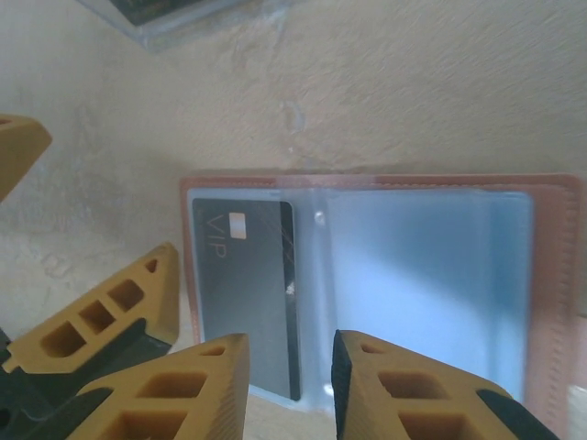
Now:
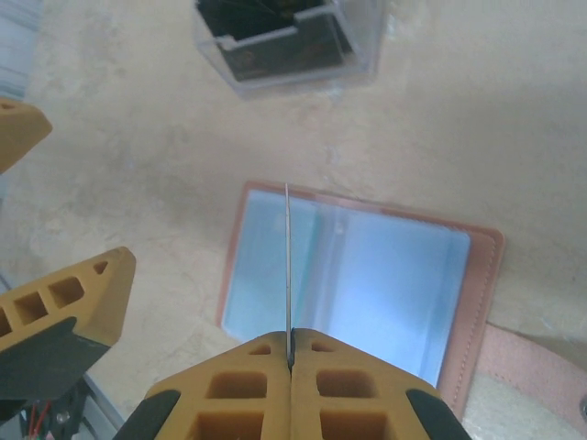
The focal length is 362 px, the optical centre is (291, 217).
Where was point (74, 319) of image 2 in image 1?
moved
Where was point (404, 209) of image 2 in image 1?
[414, 181]
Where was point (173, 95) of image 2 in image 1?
[63, 63]
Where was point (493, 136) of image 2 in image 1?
[551, 42]
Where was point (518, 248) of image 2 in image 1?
out of view
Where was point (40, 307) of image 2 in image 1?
moved
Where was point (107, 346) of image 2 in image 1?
moved
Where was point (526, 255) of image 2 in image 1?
out of view
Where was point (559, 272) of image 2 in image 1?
out of view
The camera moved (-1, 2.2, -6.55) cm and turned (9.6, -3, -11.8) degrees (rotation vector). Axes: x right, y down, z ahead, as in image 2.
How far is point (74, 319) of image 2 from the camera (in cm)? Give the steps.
Same point in image 1: it moved, so can't triangulate
Estimated depth ≈ 12.7 cm
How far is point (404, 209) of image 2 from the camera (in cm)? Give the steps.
Same point in image 1: (414, 181)
Lens distortion: small
With the camera's turn undone = (414, 181) rotated by (-9.6, 3, 11.8) degrees = (435, 270)
Disparity in y = 270 - 209 = 61 px
Pixels from centre = 270 - 217 = 53 px
Depth = (focal length * move down - pixels from centre * move ahead) / disparity = (362 * 2.2 - 53 * (-6.55)) / 61 = (796.4 - (-347.15)) / 61 = 1143.55 / 61 = 18.7 cm
